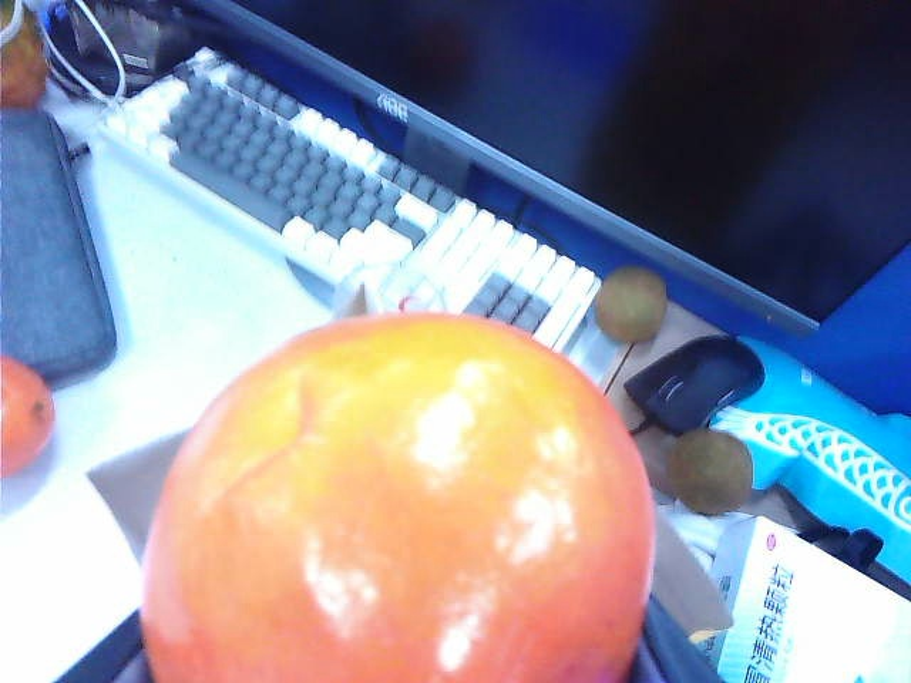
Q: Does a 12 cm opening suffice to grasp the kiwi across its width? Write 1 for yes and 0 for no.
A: 1
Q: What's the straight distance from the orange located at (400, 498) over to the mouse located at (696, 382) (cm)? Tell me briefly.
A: 46.0 cm or so.
